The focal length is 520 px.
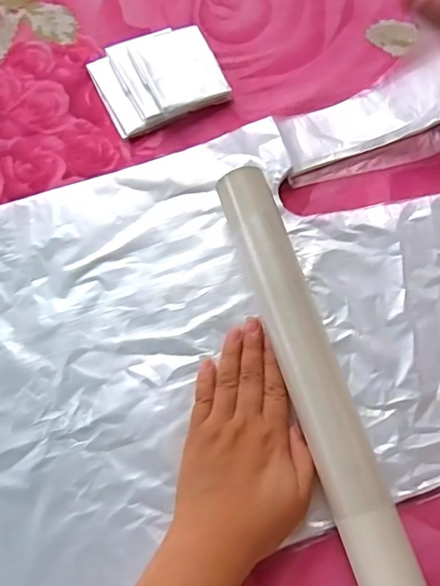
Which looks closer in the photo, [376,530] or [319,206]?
[376,530]

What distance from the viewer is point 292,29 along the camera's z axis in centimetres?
47.1

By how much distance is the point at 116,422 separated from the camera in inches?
14.66

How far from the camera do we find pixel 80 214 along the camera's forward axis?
1.383ft

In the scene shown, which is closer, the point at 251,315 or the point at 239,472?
the point at 239,472

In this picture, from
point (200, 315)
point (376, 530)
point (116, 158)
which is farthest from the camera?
point (116, 158)

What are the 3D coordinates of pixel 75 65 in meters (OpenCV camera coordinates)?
(-0.130, -0.206, 0.478)

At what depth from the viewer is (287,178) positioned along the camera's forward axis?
42.2 cm

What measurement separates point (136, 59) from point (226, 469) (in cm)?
34.9

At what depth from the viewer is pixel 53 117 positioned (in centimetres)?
46.2

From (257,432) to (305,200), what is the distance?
0.622 ft

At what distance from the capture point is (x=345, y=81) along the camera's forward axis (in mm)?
452

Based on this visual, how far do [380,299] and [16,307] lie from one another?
277 mm

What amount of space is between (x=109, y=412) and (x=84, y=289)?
97mm

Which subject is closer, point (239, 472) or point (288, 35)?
point (239, 472)

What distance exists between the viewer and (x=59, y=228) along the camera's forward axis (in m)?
0.42

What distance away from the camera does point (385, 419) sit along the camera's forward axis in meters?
0.36

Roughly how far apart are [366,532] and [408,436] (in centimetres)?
7.5

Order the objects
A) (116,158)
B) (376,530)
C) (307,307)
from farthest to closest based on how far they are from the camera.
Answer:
(116,158)
(307,307)
(376,530)

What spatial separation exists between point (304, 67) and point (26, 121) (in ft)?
0.81

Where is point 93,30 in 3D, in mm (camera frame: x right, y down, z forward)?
(-116, -243, 489)

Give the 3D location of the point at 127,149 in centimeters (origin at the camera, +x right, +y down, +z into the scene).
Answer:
(-7.8, -12.2, 44.7)

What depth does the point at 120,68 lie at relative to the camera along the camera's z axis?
461 millimetres
